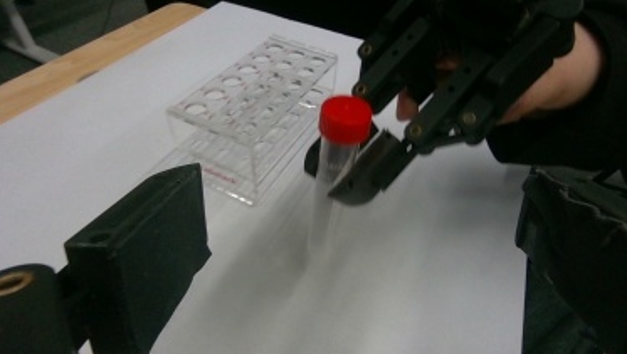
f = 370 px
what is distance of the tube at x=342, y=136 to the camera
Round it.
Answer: about 14 cm
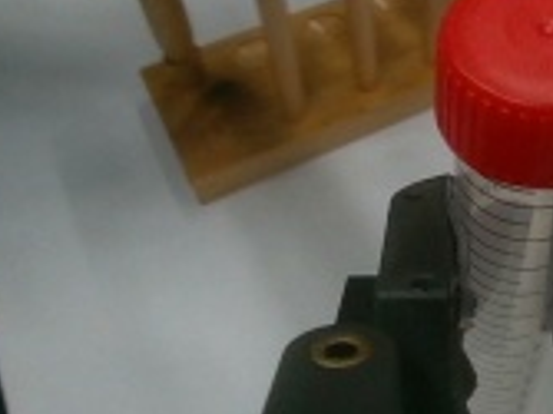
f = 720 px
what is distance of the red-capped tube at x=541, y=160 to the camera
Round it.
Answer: about 6 cm
